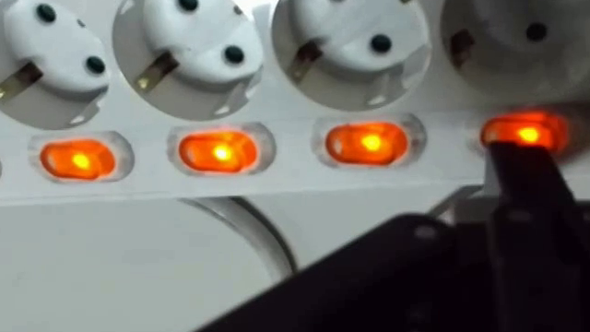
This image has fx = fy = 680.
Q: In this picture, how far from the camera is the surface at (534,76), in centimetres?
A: About 16.6 cm.
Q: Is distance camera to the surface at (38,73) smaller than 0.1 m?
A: no
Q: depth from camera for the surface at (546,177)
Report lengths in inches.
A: Depth: 5.6 in.
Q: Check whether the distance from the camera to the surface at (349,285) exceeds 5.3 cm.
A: yes
